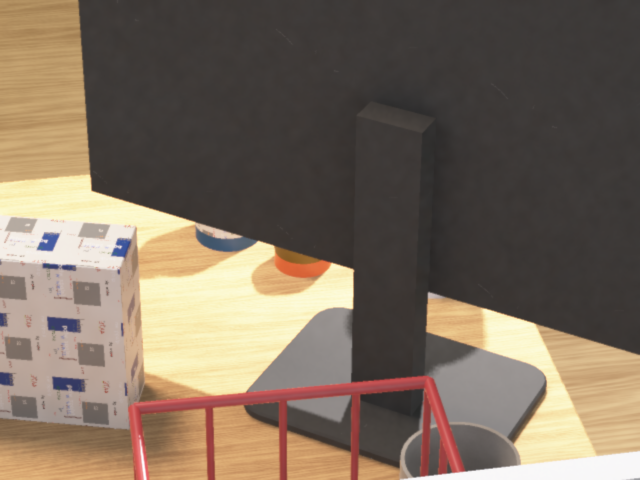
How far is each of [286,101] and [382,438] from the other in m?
0.284

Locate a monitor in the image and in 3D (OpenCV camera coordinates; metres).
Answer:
(390,176), at (0.054, -0.048, 1.490)

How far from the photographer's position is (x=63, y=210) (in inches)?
74.06

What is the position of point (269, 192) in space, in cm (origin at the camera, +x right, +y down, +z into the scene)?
(-4.1, -3.9, 159.2)

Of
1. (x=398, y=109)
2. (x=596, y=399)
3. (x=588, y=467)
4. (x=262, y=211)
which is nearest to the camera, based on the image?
(x=588, y=467)

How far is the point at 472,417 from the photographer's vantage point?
5.263ft

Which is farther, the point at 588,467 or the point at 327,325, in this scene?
the point at 327,325

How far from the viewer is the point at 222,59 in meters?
1.546

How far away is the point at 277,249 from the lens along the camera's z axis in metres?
1.788

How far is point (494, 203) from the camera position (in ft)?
4.888

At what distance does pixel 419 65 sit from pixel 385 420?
1.027 feet

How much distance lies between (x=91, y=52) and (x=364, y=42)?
260mm

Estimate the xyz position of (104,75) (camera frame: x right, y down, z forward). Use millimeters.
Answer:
(-178, -136, 1613)

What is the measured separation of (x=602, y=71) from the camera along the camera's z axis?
138.7cm

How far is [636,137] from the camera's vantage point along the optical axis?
55.15 inches

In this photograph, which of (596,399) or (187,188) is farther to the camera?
(596,399)

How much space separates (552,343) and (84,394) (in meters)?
1.710

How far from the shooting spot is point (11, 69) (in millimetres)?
3966
